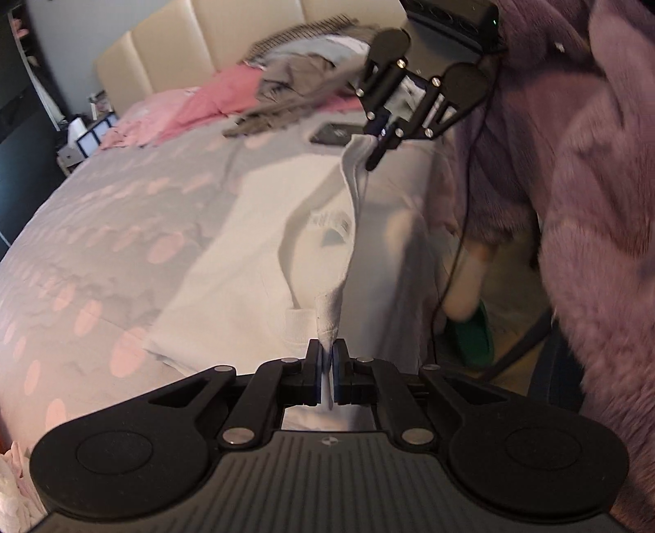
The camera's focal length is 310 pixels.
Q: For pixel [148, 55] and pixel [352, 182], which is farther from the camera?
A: Pixel [148, 55]
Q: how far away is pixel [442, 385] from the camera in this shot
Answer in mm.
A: 80 mm
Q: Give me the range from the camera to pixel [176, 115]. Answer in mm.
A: 866 mm
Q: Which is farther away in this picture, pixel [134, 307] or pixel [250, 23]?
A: Pixel [250, 23]
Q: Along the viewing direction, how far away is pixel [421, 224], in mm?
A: 351 mm
